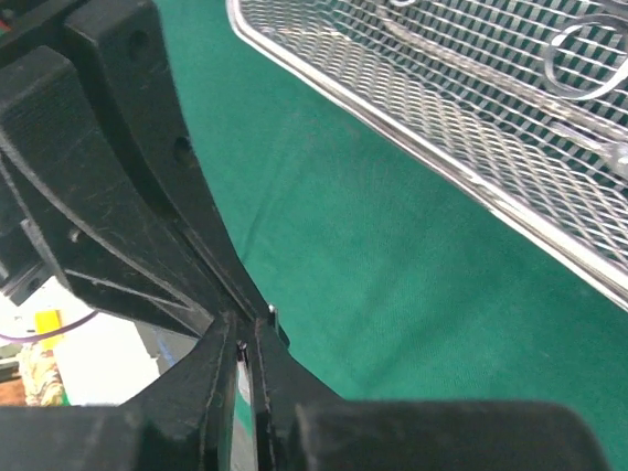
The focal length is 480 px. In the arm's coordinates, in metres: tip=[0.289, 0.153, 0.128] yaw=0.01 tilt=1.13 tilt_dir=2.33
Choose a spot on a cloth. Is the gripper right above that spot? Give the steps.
Cloth: pixel (433, 311)
Going straight down, the gripper lands at: (457, 288)
Offset right in the image ≈ -0.013 m
Offset up in the image ≈ -0.014 m
Image right, in the arm's axes = (cos(yaw), sin(yaw)) = (cos(0.01), sin(0.01)) = (1.000, 0.010)
Image up, in the arm's axes = (-sin(yaw), cos(yaw)) = (-0.010, 1.000)
Move = offset right × image right + offset up × image up = -0.013 × (1.000, 0.010) + (-0.014) × (-0.010, 1.000) = (-0.013, -0.014) m
Goal = tip + move = (0.289, 0.153) + (-0.013, -0.014) = (0.276, 0.139) m
Distance to move = √((-0.013)² + (-0.014)²) = 0.019 m
Lined up (within 0.02 m)? 0.019 < 0.02, so yes
